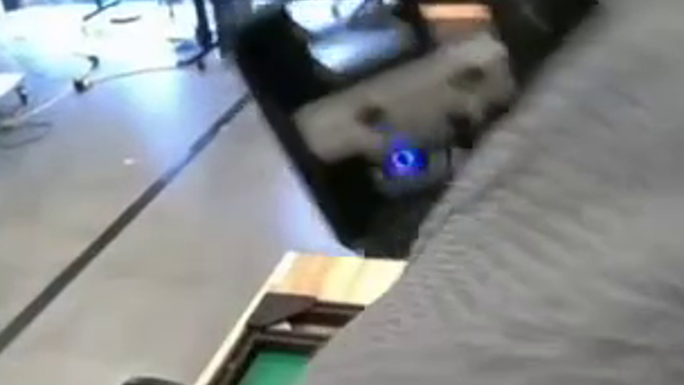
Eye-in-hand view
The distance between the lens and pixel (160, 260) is 255.8 centimeters.
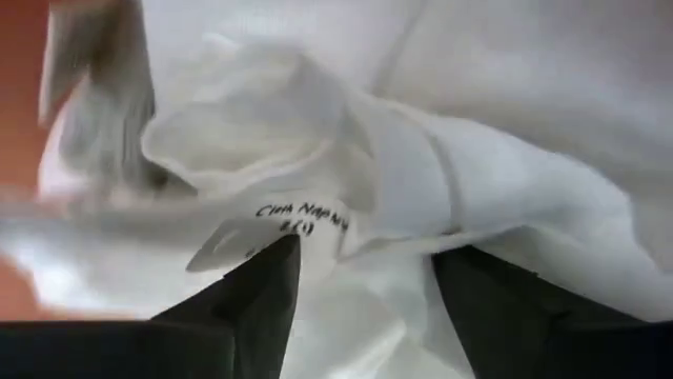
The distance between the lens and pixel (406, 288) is 10.5 centimeters.
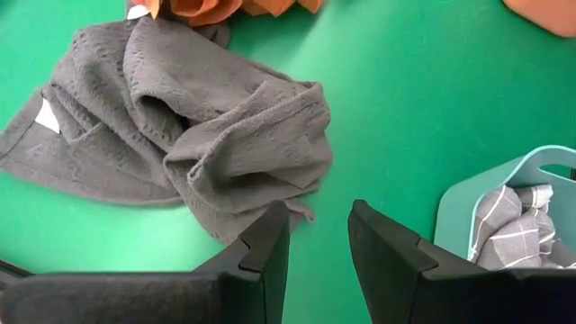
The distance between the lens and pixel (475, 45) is 41.1 centimeters.
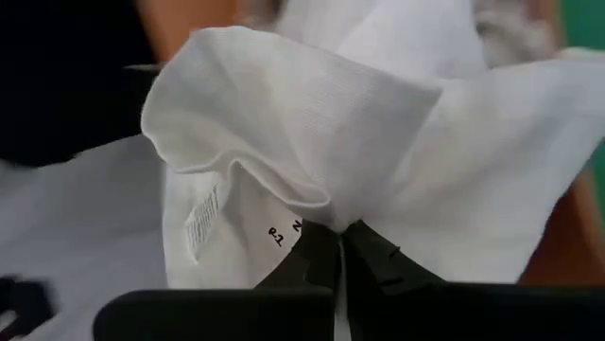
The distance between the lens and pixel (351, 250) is 8.2 centimeters.
